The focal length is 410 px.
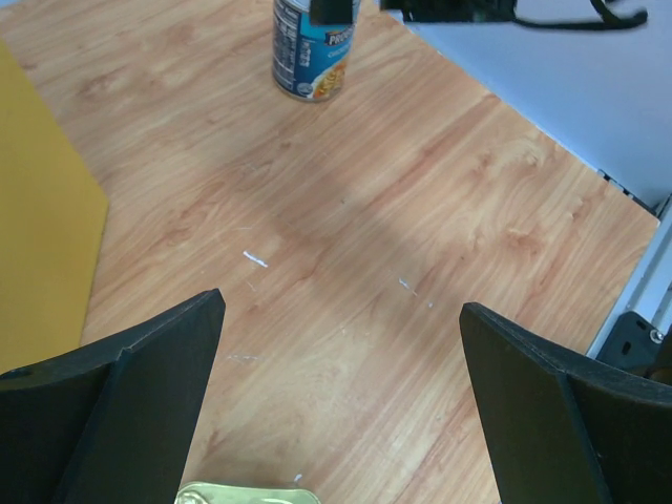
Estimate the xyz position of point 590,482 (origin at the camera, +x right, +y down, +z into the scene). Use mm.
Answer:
(43, 39, 70)

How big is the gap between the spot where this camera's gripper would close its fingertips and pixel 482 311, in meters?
0.05

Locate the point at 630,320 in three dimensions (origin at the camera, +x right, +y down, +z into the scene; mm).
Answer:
(295, 66, 415)

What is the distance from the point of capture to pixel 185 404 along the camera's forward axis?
118mm

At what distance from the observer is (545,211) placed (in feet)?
1.52

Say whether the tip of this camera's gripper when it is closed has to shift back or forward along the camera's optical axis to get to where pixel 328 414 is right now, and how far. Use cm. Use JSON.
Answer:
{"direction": "forward", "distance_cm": 19.0}

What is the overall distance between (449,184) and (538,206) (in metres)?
0.11

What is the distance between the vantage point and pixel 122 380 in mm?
84

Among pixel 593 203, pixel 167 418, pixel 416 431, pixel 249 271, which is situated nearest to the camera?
pixel 167 418

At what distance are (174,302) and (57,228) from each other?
0.11m

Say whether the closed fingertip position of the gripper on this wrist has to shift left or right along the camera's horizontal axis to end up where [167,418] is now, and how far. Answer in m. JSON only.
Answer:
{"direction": "left", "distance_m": 0.045}

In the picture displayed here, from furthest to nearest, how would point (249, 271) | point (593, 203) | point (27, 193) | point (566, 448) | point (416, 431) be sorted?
point (593, 203) → point (249, 271) → point (416, 431) → point (27, 193) → point (566, 448)

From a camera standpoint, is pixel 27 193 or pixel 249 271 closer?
pixel 27 193

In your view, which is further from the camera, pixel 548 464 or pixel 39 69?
pixel 39 69

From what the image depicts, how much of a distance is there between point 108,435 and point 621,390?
96mm

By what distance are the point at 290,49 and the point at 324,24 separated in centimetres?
17.6

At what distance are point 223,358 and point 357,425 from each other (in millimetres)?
125

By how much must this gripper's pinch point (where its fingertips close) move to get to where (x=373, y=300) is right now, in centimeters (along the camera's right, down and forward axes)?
(3.0, 2.4, 23.6)

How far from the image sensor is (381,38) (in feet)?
1.74

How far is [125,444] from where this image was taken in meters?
0.09

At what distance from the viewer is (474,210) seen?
17.58 inches

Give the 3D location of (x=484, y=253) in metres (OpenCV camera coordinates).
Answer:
(0.148, -0.002, 0.427)

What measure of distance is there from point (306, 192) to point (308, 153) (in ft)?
0.16

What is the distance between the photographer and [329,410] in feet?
1.12

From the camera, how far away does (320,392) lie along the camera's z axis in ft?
1.13

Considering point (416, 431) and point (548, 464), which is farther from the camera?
point (416, 431)

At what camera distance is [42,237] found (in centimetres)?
26.5
